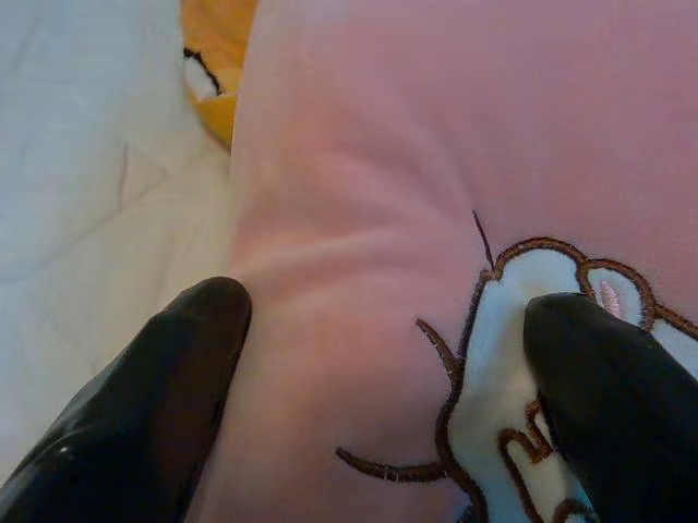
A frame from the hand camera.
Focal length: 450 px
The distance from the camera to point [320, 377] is 87 mm.
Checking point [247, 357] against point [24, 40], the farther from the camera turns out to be point [24, 40].
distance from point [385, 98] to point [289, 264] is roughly 46 mm
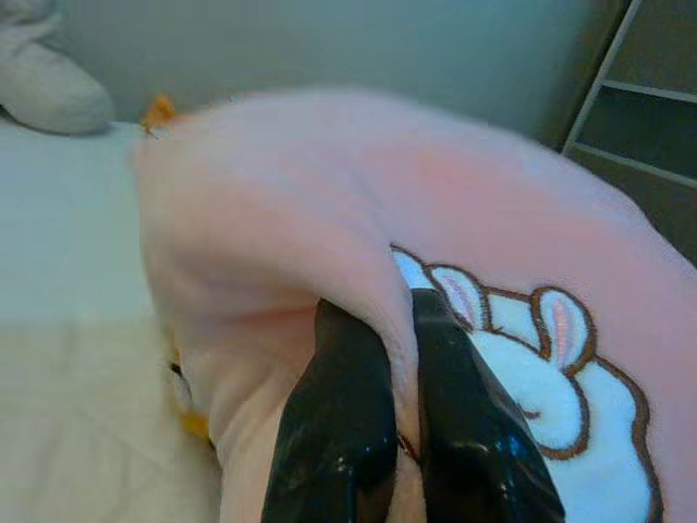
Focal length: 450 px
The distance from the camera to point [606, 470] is 89 mm.
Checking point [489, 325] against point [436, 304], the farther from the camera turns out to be point [489, 325].
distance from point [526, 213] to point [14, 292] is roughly 480 mm
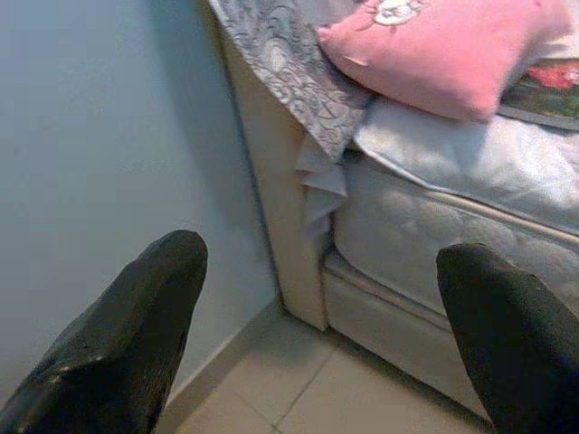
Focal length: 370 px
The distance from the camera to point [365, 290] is 735 mm.
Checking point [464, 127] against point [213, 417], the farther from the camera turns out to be point [213, 417].
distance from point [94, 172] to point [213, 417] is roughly 597 mm
